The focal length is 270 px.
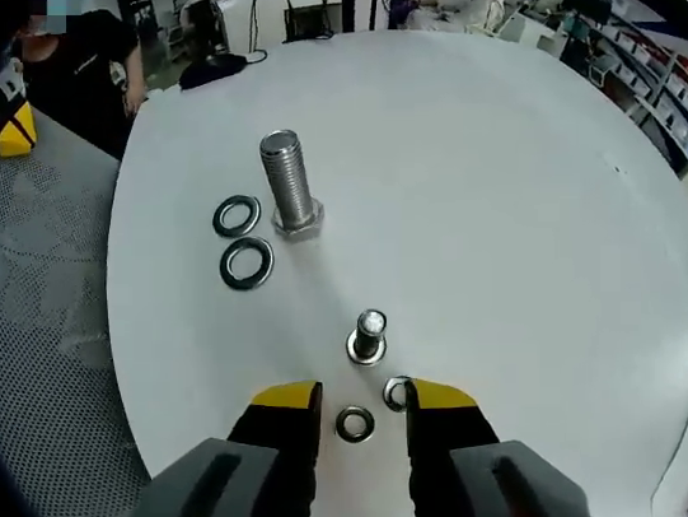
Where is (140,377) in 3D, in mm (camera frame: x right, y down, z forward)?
(-132, 75, 124)

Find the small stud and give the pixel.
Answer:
(366, 335)

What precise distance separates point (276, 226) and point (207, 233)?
0.177 ft

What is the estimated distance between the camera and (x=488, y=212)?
17.6 cm

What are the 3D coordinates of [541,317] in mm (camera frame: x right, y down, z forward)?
(128, 38, 138)

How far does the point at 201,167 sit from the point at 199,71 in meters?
0.235

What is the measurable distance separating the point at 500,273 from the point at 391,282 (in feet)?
0.243

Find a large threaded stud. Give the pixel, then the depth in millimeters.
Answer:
(288, 196), 129 millimeters

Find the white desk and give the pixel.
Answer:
(501, 191)

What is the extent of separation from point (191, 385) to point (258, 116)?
0.243 metres

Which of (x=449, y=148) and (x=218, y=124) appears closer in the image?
(x=449, y=148)

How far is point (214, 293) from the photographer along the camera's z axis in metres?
0.151

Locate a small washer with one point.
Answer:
(354,423)

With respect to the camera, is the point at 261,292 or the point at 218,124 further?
the point at 218,124

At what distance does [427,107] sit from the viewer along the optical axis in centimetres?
24.1

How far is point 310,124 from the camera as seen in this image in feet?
0.737

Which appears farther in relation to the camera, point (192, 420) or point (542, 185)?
point (542, 185)

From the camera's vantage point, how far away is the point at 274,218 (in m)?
0.169

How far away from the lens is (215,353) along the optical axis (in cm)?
13.4

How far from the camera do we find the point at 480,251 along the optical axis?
16.1 centimetres

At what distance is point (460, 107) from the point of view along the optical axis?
0.803ft
